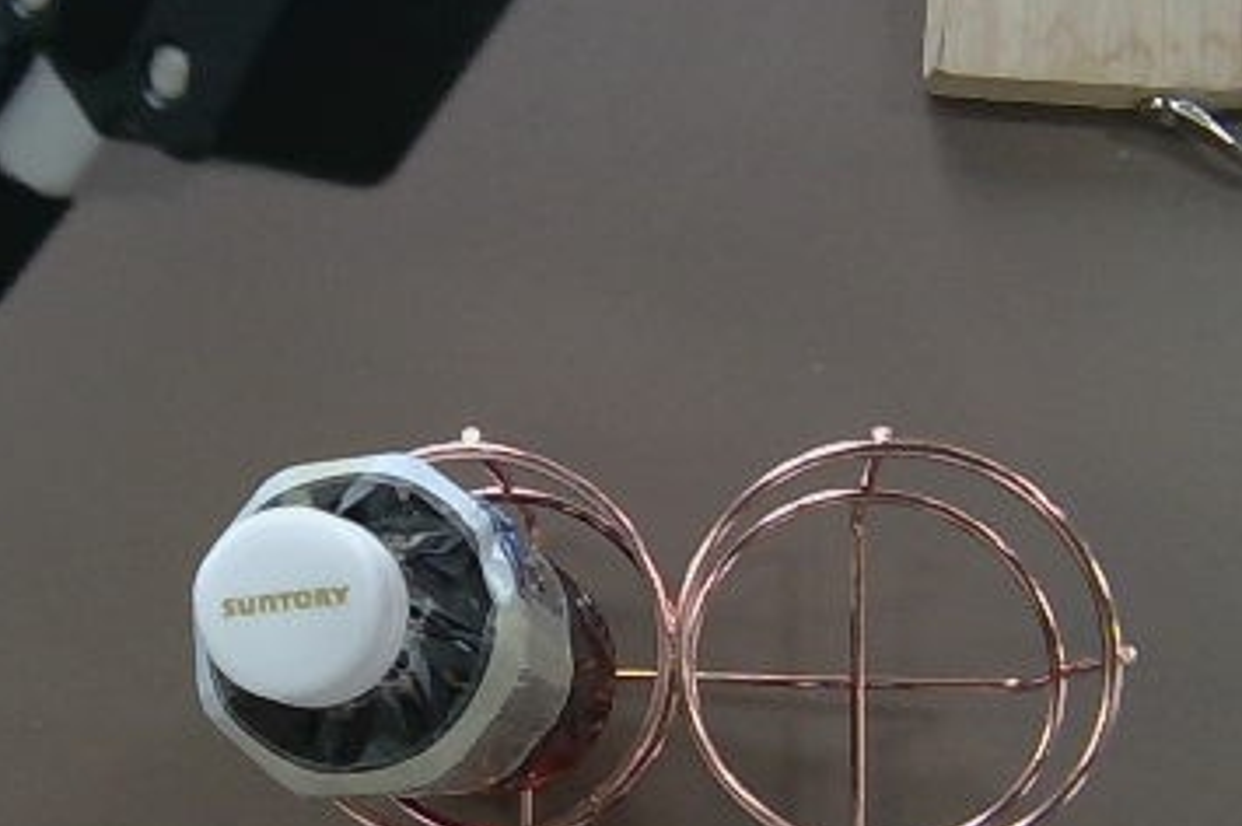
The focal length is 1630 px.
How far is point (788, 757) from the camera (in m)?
0.450
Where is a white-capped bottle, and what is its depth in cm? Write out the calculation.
Location: (393, 645)
Endpoints: (402, 456), (402, 796)
Size in the image = 796 − 456 = 340 px
Real size ≈ 6.3 cm
Depth = focal length × real size ÷ size in the image = 1630 × 6.3 ÷ 340 = 30.2 cm
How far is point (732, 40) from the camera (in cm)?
47.7
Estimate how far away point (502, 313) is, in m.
0.472
